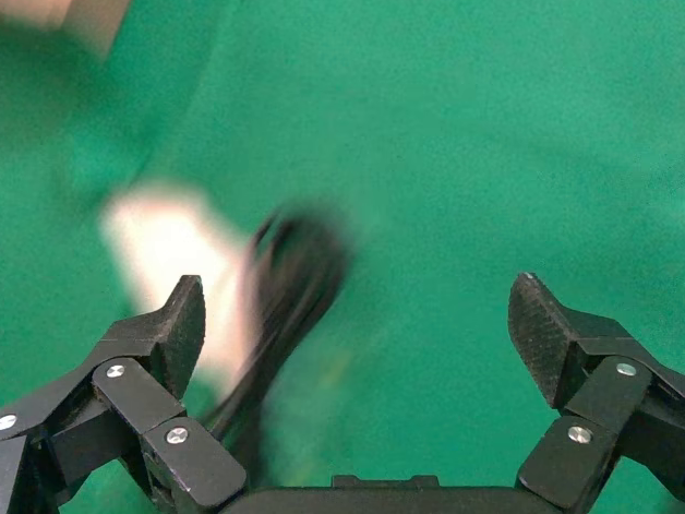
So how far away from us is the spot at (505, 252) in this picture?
Around 300 mm

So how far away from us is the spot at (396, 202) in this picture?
Around 309 mm

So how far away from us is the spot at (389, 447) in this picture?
Around 294 mm

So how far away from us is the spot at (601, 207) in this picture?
Around 298 mm

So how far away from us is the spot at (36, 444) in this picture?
Around 86 mm

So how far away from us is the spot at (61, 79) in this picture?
Around 336 mm

